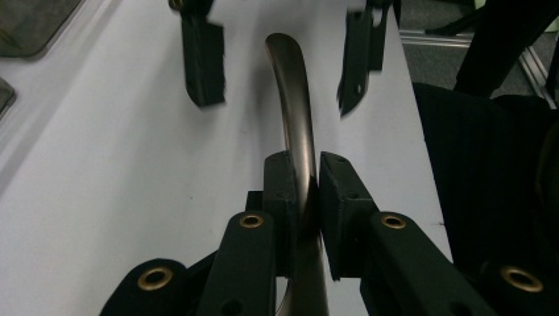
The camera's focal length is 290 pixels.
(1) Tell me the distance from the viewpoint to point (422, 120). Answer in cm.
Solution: 28.0
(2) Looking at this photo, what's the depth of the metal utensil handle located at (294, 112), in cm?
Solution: 10.8
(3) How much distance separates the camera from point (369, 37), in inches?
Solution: 4.4
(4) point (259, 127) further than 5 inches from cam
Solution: Yes
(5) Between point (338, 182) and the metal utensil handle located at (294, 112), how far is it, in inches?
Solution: 1.7
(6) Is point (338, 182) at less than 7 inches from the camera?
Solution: Yes
